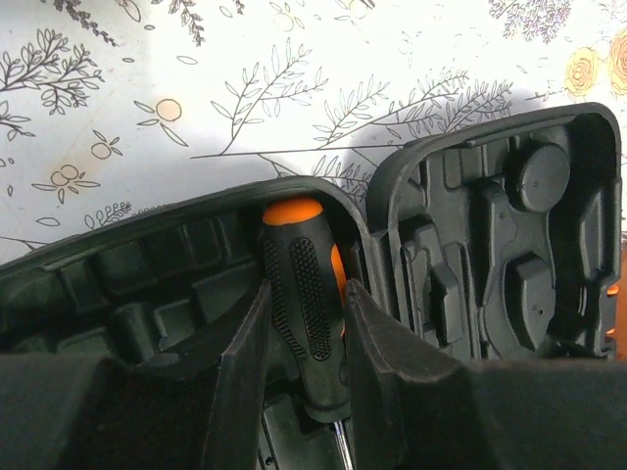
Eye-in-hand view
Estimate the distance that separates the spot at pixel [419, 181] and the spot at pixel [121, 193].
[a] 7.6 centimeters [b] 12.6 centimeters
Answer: b
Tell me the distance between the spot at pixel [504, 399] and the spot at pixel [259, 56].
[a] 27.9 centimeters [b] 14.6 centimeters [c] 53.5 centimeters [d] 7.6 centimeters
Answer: b
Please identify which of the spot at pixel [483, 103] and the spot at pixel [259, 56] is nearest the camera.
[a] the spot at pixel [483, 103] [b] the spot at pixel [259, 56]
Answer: b
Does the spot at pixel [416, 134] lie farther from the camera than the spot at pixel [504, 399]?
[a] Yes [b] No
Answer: a
